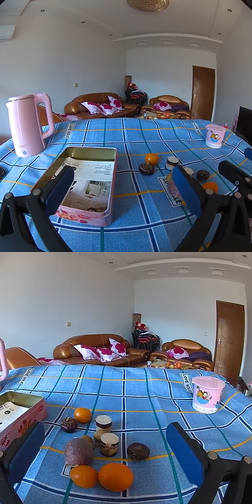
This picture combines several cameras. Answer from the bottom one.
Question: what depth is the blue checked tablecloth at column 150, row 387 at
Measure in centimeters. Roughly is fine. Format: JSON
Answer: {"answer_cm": 48}

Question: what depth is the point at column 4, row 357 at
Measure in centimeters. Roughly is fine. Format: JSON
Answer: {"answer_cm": 39}

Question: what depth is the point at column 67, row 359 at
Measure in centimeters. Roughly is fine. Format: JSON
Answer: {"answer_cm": 225}

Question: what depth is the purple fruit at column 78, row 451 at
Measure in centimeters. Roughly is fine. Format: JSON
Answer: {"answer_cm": 18}

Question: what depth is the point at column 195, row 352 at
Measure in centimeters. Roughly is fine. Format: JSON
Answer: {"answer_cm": 330}

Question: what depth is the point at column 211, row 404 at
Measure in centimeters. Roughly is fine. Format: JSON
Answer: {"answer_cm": 36}

